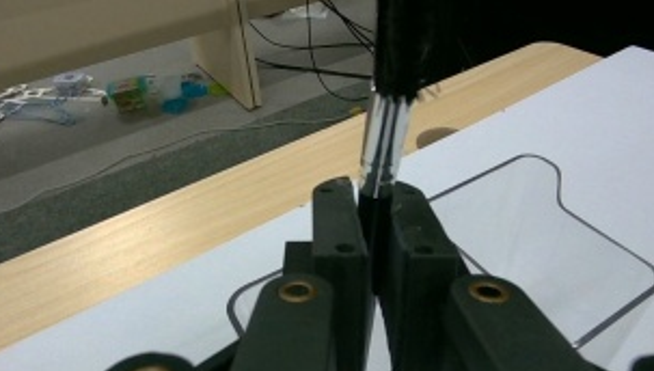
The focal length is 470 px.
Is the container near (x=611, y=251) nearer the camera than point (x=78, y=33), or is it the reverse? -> The container near (x=611, y=251), I think.
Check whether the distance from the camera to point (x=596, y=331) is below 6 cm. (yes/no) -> no
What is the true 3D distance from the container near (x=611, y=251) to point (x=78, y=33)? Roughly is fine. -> I'd say 149 cm.
